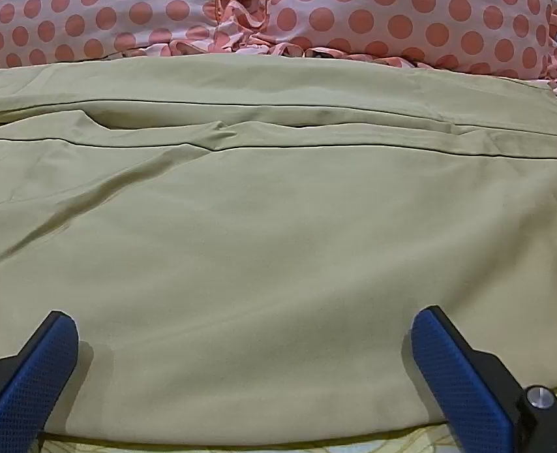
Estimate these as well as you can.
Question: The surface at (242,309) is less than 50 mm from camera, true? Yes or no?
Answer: no

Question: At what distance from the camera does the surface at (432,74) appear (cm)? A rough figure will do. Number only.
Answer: 34

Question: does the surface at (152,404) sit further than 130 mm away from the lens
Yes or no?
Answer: no

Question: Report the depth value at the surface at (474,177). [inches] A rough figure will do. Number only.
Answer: 7

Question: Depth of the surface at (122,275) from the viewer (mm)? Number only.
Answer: 135

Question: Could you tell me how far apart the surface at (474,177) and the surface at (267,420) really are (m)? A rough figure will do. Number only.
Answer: 0.16

